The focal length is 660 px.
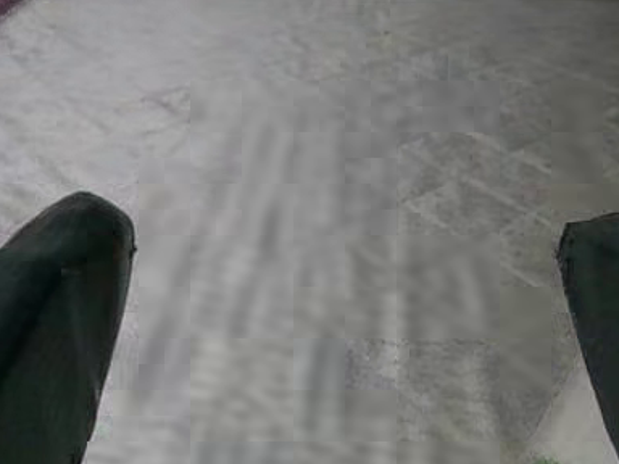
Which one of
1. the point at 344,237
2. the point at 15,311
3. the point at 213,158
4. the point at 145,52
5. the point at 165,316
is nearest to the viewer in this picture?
the point at 15,311

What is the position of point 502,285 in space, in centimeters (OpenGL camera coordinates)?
(18.2, -5.1, -63.0)

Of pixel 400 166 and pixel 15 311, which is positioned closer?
pixel 15 311

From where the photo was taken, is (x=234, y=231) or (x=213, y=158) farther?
(x=213, y=158)

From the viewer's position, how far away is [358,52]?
1.03 metres

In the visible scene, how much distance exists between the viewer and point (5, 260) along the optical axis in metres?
0.07

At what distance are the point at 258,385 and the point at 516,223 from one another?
1.122 feet

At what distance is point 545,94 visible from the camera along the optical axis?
3.077ft

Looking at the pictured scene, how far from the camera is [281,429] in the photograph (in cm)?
49.8

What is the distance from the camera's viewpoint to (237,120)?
0.86 m

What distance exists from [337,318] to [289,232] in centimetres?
12.6

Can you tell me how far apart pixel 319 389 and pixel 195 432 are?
0.10 metres

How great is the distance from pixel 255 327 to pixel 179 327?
0.216ft

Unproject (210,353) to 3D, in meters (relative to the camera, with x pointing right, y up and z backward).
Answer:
(-0.083, -0.102, -0.552)

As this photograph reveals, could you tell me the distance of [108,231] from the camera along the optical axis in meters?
0.09

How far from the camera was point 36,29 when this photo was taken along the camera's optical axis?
1075mm

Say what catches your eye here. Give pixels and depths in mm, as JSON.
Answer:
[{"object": "quilted mattress", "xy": [310, 161], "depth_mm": 783}]

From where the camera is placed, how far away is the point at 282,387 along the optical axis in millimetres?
529
